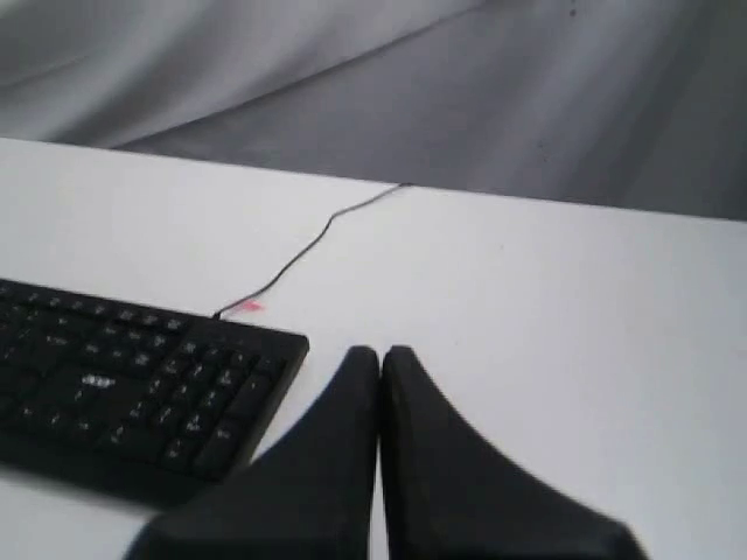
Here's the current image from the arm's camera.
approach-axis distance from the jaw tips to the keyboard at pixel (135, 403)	7.3 in
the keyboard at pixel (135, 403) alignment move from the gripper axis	5.4 in to the left; 4.8 in down
